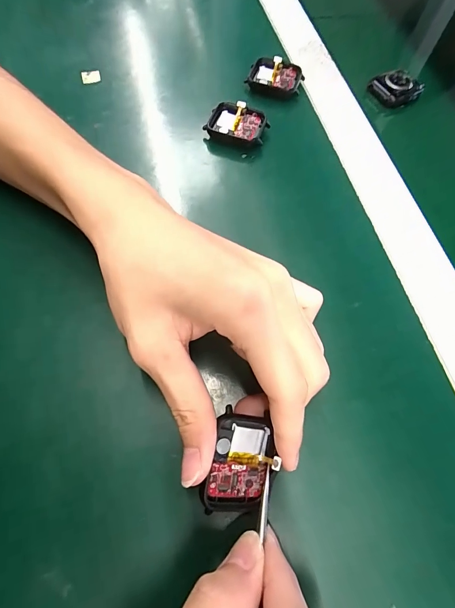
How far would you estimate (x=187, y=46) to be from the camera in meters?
0.456

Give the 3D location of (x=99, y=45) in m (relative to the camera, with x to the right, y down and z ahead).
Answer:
(-0.125, -0.252, 0.314)

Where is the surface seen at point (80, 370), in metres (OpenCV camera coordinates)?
(-0.085, 0.038, 0.186)

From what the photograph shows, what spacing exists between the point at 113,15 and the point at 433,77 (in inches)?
44.12

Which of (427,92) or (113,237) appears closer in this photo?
(113,237)

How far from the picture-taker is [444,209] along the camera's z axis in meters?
1.261

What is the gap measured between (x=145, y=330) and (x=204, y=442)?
0.188 feet

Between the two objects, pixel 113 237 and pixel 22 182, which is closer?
pixel 113 237

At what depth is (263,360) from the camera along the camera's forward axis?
13.6cm

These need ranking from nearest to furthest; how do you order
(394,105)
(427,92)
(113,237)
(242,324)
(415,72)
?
1. (242,324)
2. (113,237)
3. (394,105)
4. (415,72)
5. (427,92)

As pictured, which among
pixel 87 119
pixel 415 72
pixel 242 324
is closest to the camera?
pixel 242 324

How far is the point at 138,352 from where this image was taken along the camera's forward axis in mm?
148

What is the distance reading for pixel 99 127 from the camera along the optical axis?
261 mm

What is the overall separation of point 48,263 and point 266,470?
0.181 meters

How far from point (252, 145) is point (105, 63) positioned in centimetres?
17.3

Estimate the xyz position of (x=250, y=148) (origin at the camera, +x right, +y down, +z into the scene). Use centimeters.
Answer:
(1.8, -12.3, 25.5)

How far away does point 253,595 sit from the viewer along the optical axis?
0.121 m

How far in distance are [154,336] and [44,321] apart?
93 millimetres

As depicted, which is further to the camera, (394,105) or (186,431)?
(394,105)

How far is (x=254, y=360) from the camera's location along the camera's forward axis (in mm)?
137

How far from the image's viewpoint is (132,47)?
313 millimetres

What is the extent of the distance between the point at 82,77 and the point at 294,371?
31.8 cm

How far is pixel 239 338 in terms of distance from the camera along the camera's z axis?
13.3 centimetres
